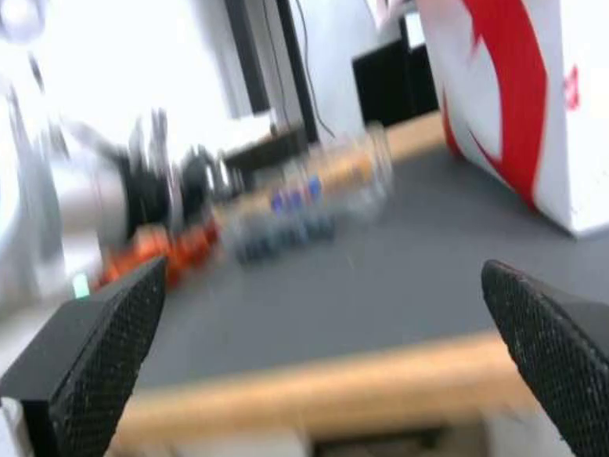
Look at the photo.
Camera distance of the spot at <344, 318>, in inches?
approx. 11.6 inches
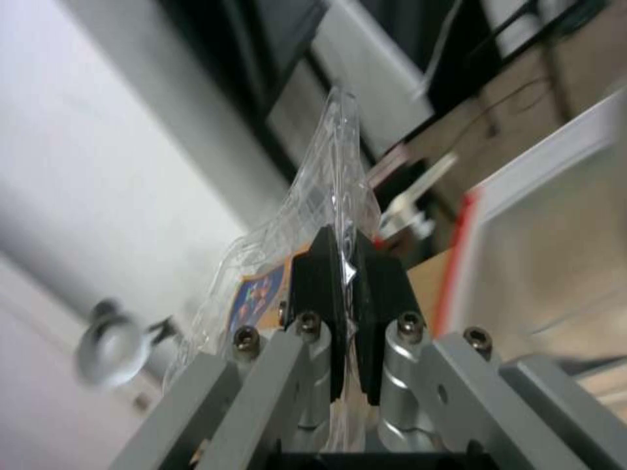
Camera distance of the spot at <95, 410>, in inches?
approx. 37.1 inches
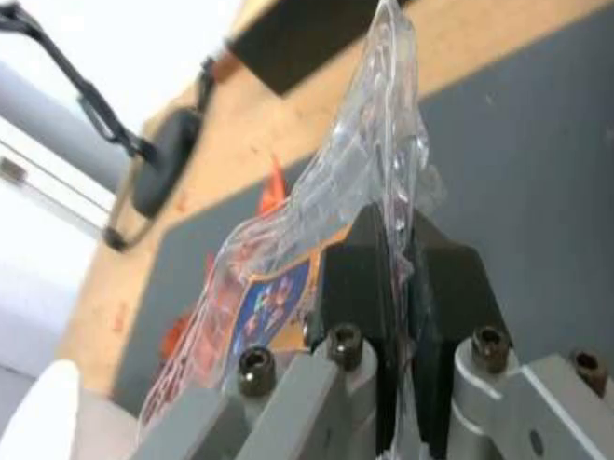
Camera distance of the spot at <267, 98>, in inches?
approx. 22.3 inches
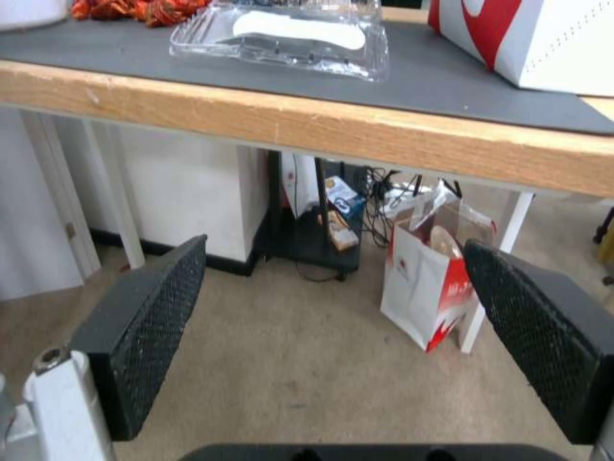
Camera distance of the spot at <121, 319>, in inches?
approx. 2.8 inches
